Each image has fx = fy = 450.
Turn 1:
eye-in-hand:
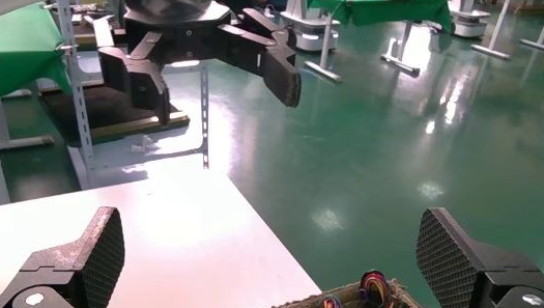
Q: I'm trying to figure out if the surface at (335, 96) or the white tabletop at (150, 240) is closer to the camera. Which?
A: The white tabletop at (150, 240)
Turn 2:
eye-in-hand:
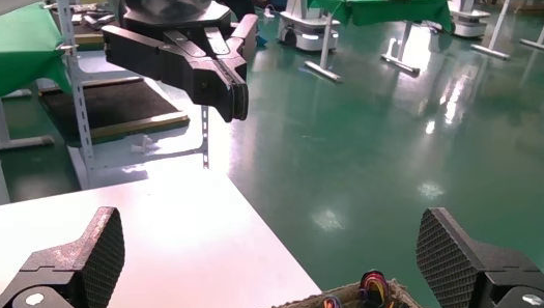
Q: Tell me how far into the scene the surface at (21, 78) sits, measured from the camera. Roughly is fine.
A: Roughly 1.1 metres
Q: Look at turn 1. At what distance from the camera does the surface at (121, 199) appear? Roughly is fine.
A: Roughly 1.0 metres
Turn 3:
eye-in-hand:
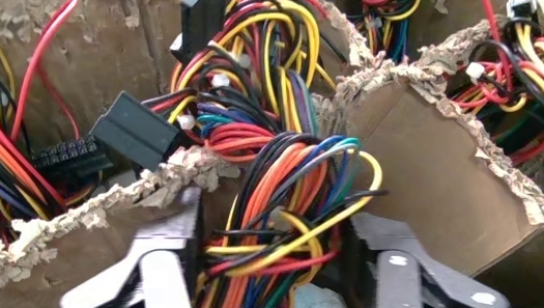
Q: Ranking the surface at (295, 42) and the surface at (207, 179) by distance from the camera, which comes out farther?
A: The surface at (295, 42)
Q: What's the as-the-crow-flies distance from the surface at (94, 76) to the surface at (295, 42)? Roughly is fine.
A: Roughly 0.1 metres
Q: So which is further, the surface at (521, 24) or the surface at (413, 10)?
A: The surface at (413, 10)
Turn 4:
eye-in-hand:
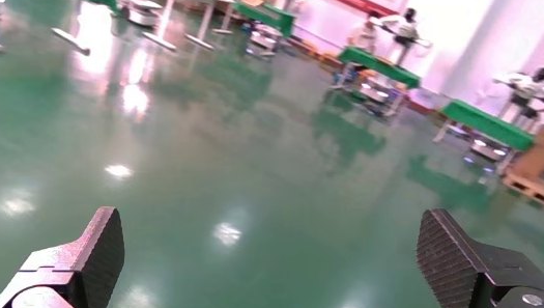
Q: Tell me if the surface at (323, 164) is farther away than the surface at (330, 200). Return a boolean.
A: True
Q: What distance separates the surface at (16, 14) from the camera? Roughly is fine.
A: Roughly 3.9 metres
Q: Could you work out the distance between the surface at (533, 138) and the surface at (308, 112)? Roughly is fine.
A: Roughly 2.8 metres
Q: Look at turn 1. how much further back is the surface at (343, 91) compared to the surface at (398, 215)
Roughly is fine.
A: Roughly 1.3 metres
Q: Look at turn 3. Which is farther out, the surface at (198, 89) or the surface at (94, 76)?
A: The surface at (94, 76)
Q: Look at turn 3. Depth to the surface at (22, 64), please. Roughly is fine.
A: Roughly 0.2 metres
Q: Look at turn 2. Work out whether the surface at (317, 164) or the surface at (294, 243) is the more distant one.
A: The surface at (317, 164)
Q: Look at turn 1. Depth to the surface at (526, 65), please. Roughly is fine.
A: Roughly 4.3 metres
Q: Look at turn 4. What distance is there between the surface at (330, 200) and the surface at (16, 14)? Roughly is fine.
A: Roughly 3.2 metres
